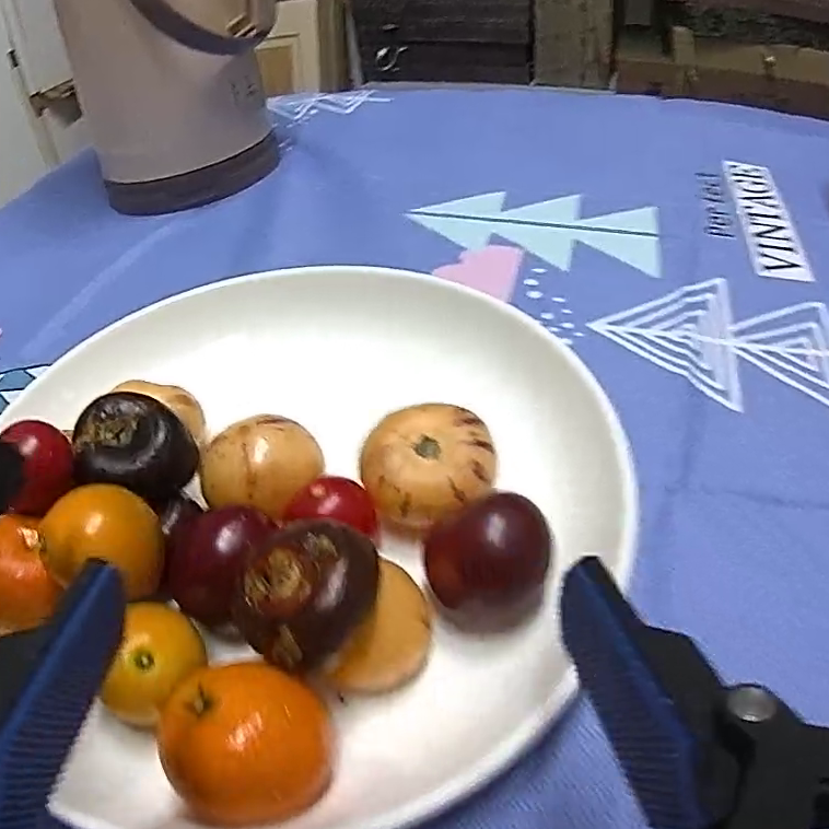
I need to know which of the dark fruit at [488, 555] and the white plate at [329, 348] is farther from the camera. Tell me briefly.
The white plate lies farther out.
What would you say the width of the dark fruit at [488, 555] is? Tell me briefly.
Around 3.8cm, I'd say.
